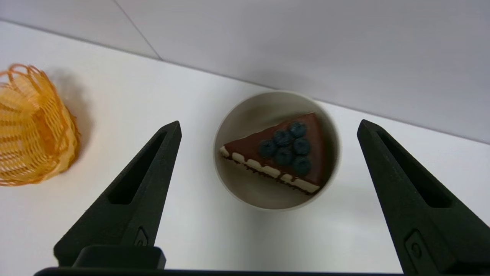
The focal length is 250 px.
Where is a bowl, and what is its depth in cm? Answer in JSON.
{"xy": [273, 106], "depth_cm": 29.4}
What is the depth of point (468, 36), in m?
0.17
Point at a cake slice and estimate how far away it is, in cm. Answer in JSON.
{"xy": [281, 151], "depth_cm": 26.2}
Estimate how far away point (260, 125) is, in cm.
31.1
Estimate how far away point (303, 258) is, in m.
0.25
